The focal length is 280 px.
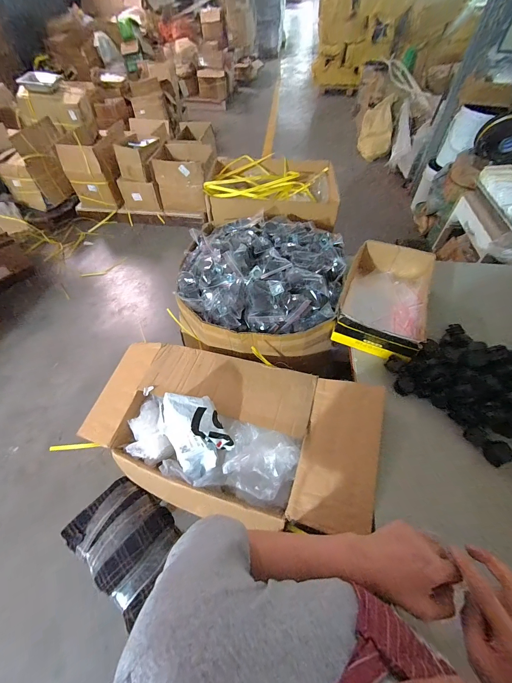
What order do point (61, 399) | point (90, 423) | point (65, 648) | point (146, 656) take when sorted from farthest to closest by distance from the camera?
point (61, 399)
point (65, 648)
point (90, 423)
point (146, 656)

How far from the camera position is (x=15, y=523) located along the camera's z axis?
3.846ft

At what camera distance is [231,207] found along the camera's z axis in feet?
3.422

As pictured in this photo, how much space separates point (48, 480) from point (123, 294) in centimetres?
125.2

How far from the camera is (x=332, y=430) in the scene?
65.0 centimetres

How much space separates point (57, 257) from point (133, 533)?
2.300m

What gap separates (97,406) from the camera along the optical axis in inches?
33.42

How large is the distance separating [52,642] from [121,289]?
1853 millimetres

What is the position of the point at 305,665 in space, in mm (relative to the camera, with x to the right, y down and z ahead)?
(31, 201, 174)

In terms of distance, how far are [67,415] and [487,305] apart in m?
2.064

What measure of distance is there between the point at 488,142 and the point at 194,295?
2.251 m

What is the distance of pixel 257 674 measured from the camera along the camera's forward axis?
6.22 inches

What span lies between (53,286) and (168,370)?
192.8 centimetres

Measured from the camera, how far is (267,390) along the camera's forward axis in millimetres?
731

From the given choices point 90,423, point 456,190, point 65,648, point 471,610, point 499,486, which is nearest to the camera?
point 471,610

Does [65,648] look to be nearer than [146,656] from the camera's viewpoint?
No

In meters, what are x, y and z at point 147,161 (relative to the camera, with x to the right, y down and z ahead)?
(-0.865, -1.431, 2.229)

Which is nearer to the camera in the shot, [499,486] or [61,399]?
[499,486]

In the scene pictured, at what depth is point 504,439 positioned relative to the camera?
593 mm

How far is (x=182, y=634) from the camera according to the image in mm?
167

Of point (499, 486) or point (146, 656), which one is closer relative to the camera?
point (146, 656)

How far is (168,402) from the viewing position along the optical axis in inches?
25.44

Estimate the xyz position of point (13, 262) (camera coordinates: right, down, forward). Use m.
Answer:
(-1.810, -0.591, 2.090)
